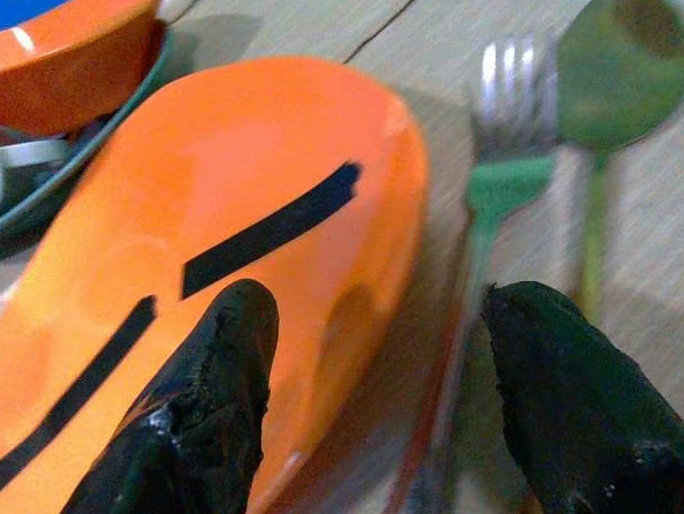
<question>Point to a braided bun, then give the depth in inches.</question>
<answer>I can't answer that: there isn't a braided bun in the photo.</answer>
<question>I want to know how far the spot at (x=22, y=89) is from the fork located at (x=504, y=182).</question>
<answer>about 10.5 inches</answer>
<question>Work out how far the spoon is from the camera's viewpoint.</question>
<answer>about 5.7 inches</answer>
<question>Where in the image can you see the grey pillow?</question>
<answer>This image doesn't seem to have a grey pillow in it.</answer>
